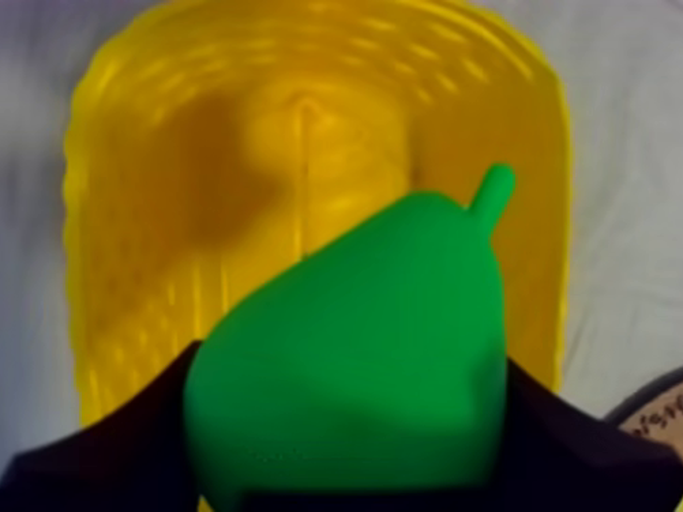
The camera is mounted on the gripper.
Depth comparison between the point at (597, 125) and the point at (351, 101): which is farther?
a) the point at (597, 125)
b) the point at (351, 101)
a) the point at (597, 125)
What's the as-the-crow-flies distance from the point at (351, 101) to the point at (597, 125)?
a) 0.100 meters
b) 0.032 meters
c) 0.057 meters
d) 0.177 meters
d) 0.177 meters
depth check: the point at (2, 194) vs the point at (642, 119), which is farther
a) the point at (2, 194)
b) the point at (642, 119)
b) the point at (642, 119)
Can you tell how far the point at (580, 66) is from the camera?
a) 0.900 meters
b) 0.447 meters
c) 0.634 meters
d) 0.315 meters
d) 0.315 meters
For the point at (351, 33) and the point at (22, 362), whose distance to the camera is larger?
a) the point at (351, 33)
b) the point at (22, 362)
b) the point at (22, 362)
